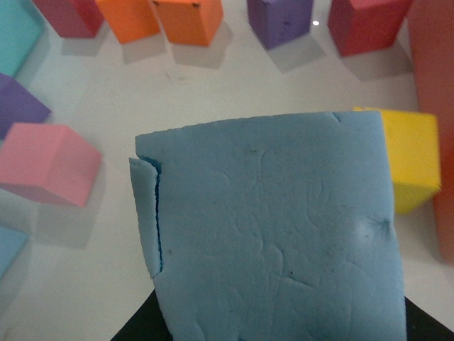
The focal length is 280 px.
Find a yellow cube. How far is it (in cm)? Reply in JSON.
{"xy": [408, 160], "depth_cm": 19.9}
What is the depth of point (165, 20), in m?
0.35
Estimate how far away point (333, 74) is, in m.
0.32
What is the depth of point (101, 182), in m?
0.31
